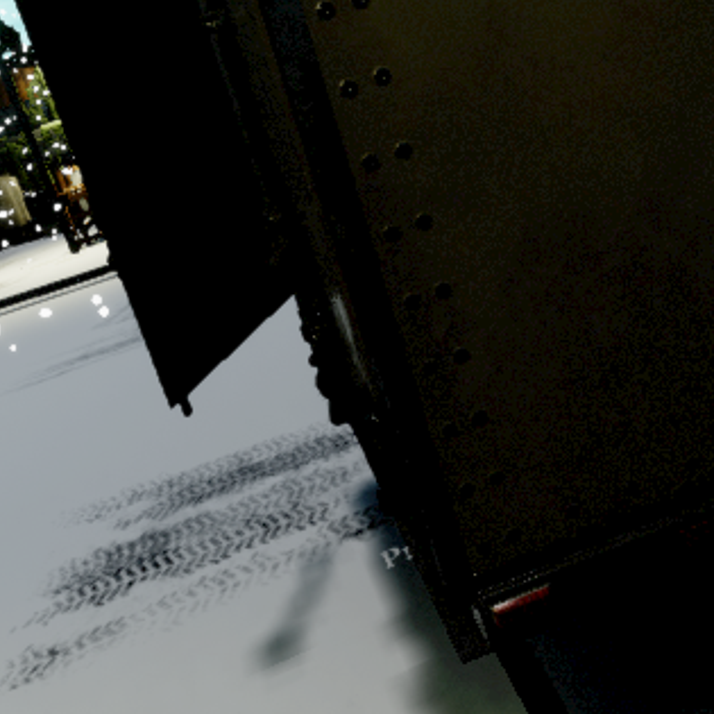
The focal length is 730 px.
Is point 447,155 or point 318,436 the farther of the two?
point 318,436

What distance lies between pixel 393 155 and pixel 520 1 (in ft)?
1.03

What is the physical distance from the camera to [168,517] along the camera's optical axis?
15.4ft

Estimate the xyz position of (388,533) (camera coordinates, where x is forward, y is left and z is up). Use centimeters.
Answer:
(385, -16, -87)

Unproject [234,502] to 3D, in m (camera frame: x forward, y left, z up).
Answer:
(4.62, 0.76, -0.86)

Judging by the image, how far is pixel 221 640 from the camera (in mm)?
3494

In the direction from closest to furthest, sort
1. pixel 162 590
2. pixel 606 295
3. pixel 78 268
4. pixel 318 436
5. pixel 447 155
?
pixel 447 155 → pixel 606 295 → pixel 162 590 → pixel 318 436 → pixel 78 268

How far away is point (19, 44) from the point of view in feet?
244

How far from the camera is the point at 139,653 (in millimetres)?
3576

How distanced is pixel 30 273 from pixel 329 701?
17.4 m

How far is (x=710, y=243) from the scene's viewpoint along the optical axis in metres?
1.28

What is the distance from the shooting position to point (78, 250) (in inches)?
757

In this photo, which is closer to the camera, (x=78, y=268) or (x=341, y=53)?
(x=341, y=53)

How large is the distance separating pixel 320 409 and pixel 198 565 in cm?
172

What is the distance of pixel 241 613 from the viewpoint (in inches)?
142

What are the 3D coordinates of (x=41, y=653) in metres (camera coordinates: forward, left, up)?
(3.80, 1.57, -1.44)

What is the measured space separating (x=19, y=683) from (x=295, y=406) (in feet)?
8.68

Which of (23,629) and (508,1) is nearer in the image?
(508,1)

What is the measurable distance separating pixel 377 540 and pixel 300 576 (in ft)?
1.38

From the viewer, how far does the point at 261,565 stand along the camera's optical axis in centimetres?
392

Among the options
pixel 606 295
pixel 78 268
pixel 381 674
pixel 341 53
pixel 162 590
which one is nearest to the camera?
pixel 341 53

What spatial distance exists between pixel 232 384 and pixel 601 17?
5797 millimetres

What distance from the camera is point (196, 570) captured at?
4076 mm
